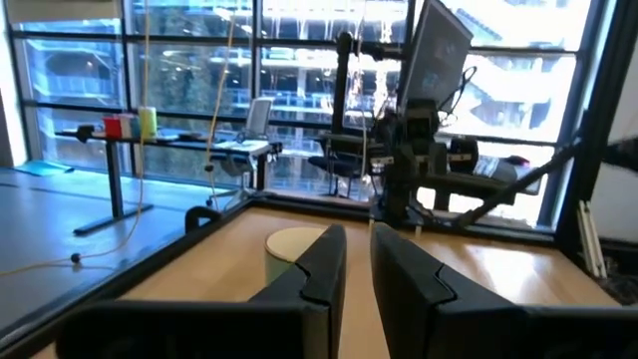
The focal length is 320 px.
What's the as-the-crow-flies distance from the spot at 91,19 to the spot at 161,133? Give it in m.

about 1.86 m

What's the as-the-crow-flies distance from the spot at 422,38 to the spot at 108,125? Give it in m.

about 2.19 m

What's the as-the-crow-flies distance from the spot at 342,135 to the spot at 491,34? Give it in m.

about 2.23 m

